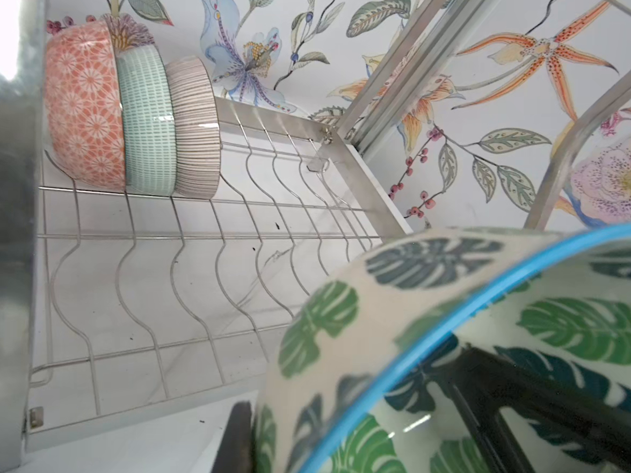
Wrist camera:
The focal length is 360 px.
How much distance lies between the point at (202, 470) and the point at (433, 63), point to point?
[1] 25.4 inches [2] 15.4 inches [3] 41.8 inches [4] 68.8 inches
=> 1
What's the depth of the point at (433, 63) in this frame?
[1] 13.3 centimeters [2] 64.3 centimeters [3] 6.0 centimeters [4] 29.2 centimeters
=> 2
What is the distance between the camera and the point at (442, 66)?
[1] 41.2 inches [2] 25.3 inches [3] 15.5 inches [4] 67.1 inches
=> 2
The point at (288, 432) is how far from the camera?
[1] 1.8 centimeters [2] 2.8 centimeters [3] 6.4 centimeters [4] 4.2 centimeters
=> 3
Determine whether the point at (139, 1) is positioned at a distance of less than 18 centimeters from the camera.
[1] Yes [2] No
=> 2
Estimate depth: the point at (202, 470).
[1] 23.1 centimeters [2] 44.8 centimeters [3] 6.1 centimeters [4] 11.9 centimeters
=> 1
